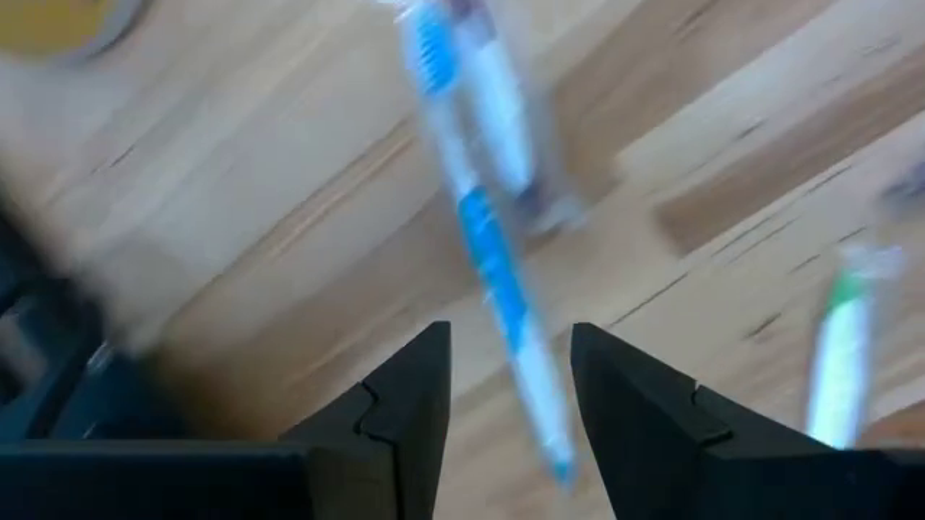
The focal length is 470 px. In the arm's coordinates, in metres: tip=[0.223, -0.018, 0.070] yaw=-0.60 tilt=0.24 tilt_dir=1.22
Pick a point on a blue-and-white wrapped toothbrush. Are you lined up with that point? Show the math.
Blue-and-white wrapped toothbrush: at (484, 247)
Where the gripper would land: (505, 294)
Offset right in the picture ≈ -0.007 m
Offset up in the picture ≈ 0.018 m
Picture right, in the arm's axes = (cos(yaw), sin(yaw)) = (cos(-0.60), sin(-0.60)) = (0.825, -0.565)
Picture up, in the arm's axes = (-sin(yaw), cos(yaw)) = (0.565, 0.825)
Move = offset right × picture right + offset up × picture up = -0.007 × (0.825, -0.565) + 0.018 × (0.565, 0.825) = (0.004, 0.019) m
Goal = tip + move = (0.223, -0.018) + (0.004, 0.019) = (0.227, 0.001) m
Length of the move = √(0.004² + 0.019²) = 0.019 m
Lined up (within 0.02 m)? 0.019 < 0.02, so yes
